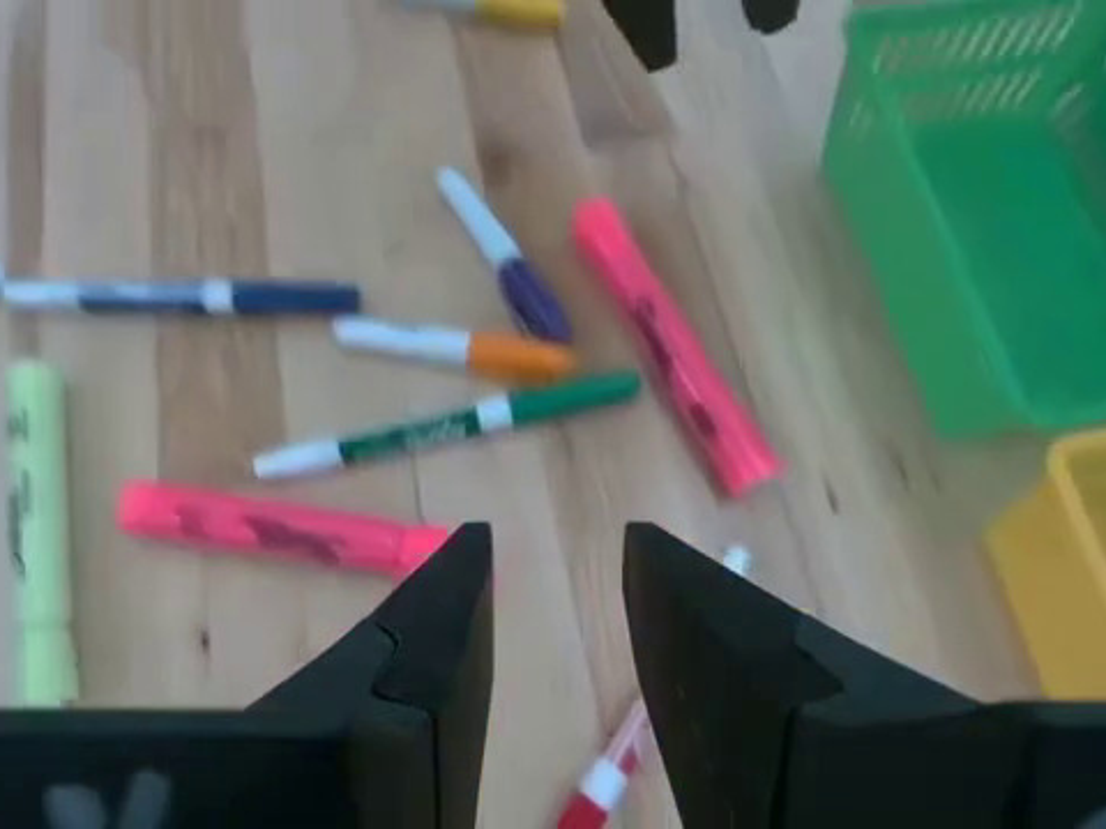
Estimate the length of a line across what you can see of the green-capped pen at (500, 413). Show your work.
Physical size: about 13.6 cm
Edge pixels: (254, 469), (638, 382)
Apparent size = sqrt((638 - 254)^2 + (469 - 382)^2) = 394 px
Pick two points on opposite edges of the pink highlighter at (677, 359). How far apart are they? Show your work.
Physical size: about 11.8 cm
Edge pixels: (581, 205), (756, 484)
Apparent size = sqrt((756 - 581)^2 + (484 - 205)^2) = 329 px
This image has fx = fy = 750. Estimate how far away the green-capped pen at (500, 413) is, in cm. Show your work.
Depth = focal length * physical size / apparent size = 750 * 13.6 / 394 = 25.9 cm
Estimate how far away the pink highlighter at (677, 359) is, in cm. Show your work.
Depth = focal length * physical size / apparent size = 750 * 11.8 / 329 = 26.9 cm
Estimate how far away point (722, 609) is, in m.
0.08
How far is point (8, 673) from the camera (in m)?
0.24
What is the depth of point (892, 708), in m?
0.06
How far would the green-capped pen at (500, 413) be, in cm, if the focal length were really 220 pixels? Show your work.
Depth = focal length * physical size / apparent size = 220 * 13.6 / 394 = 7.6 cm
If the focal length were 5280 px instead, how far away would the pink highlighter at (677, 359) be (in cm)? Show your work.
Depth = focal length * physical size / apparent size = 5280 * 11.8 / 329 = 189.4 cm
